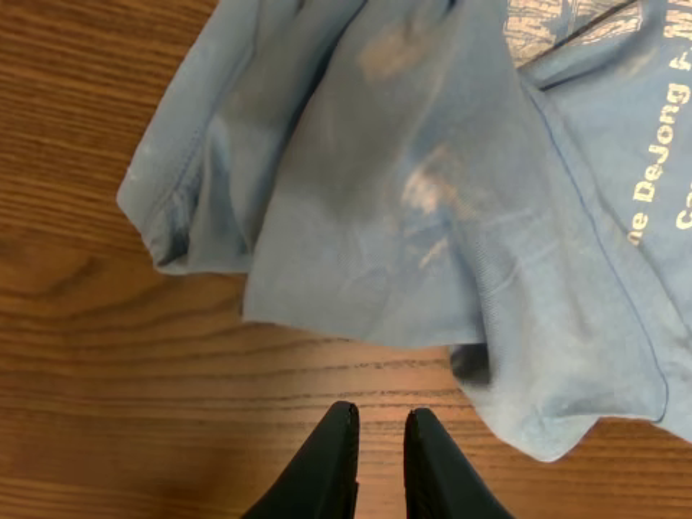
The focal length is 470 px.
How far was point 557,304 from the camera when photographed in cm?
16.2

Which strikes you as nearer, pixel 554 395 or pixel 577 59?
pixel 577 59

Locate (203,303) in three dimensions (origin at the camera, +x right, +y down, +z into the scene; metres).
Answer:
(-0.057, 0.018, 0.194)

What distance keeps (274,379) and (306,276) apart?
0.078 meters

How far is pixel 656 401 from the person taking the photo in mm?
187

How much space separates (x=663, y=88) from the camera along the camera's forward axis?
0.503 ft

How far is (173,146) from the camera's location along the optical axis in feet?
0.552

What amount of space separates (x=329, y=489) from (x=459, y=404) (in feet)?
0.522

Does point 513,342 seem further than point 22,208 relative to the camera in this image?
No

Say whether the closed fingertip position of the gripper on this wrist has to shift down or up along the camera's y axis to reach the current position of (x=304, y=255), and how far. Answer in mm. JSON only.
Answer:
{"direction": "up", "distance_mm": 35}

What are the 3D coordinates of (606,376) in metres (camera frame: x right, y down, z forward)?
(0.109, 0.049, 0.187)

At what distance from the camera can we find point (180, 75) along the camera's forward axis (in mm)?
162

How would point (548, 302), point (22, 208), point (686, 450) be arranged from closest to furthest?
point (548, 302) → point (22, 208) → point (686, 450)

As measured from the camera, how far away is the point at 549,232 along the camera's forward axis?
0.142 metres

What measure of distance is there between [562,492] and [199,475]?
0.179 metres

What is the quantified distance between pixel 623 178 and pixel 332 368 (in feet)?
0.454

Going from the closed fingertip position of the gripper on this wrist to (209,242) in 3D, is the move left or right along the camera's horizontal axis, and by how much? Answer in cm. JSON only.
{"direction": "left", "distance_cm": 5.3}

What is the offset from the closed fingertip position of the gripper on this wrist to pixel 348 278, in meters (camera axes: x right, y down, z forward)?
(-0.006, -0.028, 0.052)

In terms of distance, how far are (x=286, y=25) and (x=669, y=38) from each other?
12.7cm

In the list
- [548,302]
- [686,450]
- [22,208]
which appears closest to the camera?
[548,302]

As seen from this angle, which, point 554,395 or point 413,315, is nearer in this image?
point 413,315

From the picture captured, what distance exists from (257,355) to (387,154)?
0.110 meters

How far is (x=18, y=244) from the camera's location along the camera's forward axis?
18.8 cm

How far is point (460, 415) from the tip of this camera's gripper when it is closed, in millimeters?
130

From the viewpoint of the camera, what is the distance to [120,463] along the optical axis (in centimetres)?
22.7

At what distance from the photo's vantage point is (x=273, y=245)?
0.146 meters

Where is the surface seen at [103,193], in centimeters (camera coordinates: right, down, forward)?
(-8.9, -2.4, 17.9)
